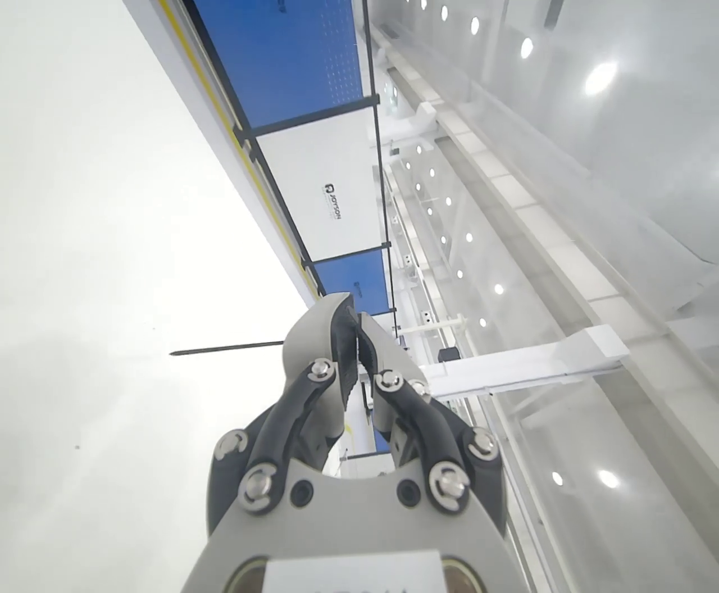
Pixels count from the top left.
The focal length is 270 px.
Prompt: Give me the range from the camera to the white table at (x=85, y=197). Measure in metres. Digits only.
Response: 0.18

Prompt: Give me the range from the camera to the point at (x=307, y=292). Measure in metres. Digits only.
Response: 2.80

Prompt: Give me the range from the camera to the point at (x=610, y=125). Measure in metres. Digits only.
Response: 2.42

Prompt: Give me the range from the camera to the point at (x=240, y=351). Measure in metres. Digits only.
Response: 0.35

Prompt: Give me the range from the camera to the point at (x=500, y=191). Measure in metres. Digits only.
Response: 3.80

